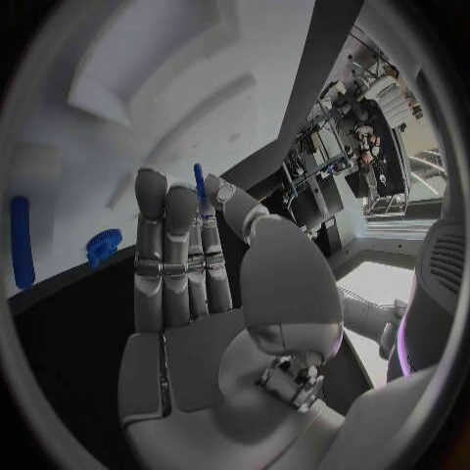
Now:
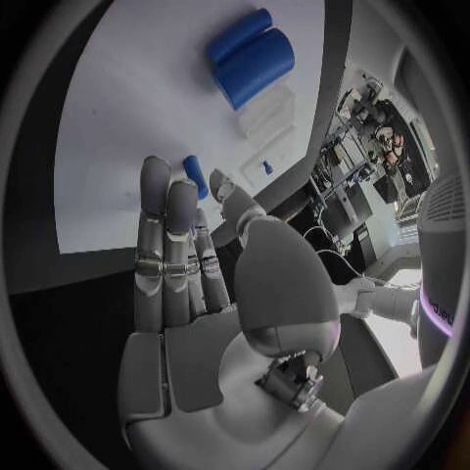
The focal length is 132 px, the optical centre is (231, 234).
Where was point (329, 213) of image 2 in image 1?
[299, 202]
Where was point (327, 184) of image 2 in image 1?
[300, 172]
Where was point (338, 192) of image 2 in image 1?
[310, 182]
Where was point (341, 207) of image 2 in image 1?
[312, 197]
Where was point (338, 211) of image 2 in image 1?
[308, 201]
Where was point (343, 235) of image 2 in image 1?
[311, 225]
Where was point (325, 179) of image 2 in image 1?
[298, 166]
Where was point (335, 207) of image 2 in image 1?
[305, 196]
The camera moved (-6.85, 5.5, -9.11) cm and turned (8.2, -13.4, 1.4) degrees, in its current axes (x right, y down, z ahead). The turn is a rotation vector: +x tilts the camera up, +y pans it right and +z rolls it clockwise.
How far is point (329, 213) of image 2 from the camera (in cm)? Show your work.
Same point in image 1: (299, 202)
Lens distortion: too large to triangulate
Depth ~ 112.0 cm
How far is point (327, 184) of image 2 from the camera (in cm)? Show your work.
Same point in image 1: (300, 172)
Lens distortion: too large to triangulate
Depth ~ 163.3 cm
